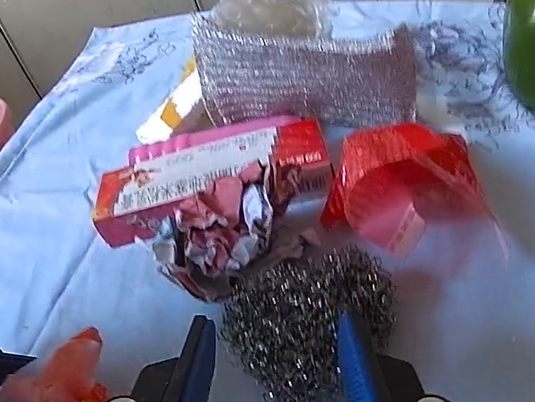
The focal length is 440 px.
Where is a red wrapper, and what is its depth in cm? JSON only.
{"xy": [403, 179], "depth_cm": 16.2}
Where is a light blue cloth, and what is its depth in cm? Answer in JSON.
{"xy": [523, 350], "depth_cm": 15.5}
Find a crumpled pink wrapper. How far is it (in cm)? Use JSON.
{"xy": [225, 236], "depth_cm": 18.3}
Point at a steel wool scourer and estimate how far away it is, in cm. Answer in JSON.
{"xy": [310, 321], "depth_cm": 15.2}
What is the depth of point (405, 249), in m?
0.175
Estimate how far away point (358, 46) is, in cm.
18.6
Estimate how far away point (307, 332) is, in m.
0.150
